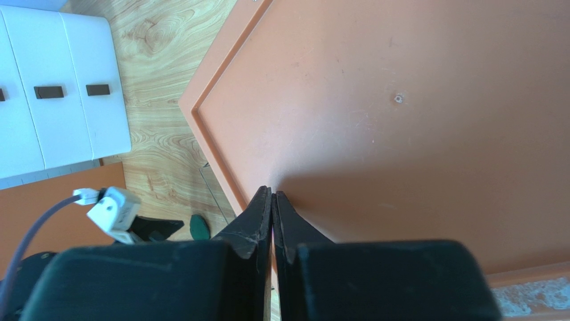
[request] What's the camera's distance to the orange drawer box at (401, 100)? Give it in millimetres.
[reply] About 102 millimetres.
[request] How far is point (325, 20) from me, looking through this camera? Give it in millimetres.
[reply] About 113 millimetres.
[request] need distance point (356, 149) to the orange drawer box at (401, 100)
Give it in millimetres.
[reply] About 26 millimetres.
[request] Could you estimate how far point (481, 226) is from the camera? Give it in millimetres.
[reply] About 94 millimetres.
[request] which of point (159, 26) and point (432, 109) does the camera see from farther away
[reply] Point (159, 26).
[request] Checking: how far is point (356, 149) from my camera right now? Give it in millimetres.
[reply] About 117 millimetres.
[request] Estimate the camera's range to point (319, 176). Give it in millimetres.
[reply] About 132 millimetres.
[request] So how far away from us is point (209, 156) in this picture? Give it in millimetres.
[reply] About 180 millimetres.
